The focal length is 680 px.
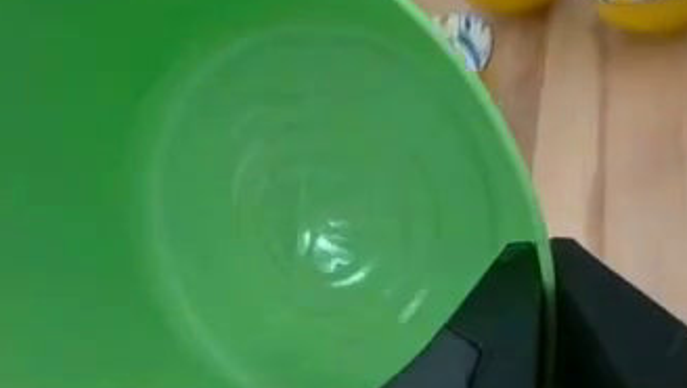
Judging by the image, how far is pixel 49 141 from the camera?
0.15m

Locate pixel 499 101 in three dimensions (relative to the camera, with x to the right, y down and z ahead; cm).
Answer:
(11.6, -6.8, 49.1)

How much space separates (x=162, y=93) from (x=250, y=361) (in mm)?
63

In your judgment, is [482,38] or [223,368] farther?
[482,38]

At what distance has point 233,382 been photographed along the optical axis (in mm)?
163

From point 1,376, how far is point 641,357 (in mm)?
128

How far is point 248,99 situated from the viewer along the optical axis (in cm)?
15.1

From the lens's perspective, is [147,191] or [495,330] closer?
[495,330]

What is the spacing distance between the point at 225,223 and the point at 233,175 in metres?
0.01

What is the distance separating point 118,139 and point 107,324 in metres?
0.04

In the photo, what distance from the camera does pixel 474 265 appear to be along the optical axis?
0.14 m

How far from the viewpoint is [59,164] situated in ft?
0.51

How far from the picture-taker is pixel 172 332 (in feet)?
0.55

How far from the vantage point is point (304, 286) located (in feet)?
0.52

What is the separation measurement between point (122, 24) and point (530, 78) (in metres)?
0.40

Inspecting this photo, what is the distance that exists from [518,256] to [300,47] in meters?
0.07

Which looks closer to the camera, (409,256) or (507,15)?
(409,256)

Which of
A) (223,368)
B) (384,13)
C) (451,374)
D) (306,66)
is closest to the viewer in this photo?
(451,374)

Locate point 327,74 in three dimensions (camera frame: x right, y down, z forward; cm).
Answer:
(-0.3, -2.5, 14.1)

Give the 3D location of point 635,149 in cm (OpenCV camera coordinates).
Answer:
(18.0, -2.7, 39.4)

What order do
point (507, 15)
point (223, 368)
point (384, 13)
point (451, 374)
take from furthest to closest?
point (507, 15), point (223, 368), point (384, 13), point (451, 374)

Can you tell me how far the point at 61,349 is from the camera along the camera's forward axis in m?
0.15

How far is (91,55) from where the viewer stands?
5.69 inches
